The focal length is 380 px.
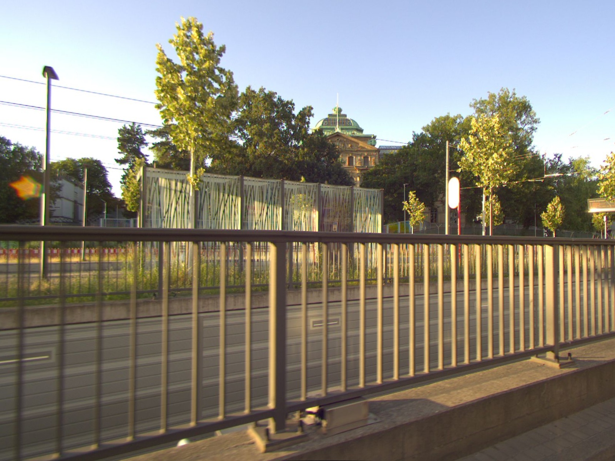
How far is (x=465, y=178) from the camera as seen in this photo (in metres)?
51.8

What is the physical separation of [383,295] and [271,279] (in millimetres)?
2714

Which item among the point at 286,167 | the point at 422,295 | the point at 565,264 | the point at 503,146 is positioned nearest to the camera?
the point at 565,264

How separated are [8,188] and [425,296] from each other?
5418cm

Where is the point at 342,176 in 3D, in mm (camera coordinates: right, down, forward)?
(4887, -7149, 51883)

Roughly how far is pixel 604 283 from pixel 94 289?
755cm

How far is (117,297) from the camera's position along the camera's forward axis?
6431mm

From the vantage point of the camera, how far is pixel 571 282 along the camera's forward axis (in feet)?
10.4

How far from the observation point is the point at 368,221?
12350 millimetres

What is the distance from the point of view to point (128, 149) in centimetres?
6693

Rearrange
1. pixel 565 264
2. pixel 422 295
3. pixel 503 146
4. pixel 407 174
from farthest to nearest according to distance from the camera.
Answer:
pixel 407 174
pixel 503 146
pixel 422 295
pixel 565 264

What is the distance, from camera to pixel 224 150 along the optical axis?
28.8 feet

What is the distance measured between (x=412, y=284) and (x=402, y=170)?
52011 mm

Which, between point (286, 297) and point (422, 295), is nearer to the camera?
point (286, 297)

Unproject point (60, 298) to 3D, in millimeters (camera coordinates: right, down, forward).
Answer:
(-3989, 1064, 6367)

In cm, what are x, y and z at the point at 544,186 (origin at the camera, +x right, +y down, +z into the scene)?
(3404, -606, 5255)

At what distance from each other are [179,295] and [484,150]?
1098cm

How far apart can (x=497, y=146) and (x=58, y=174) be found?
56.6 metres

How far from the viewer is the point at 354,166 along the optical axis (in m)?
77.7

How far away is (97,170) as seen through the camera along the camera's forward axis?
79.0 meters

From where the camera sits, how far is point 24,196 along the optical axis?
159ft

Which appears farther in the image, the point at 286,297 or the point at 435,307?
the point at 435,307

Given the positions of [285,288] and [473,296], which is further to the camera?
[473,296]
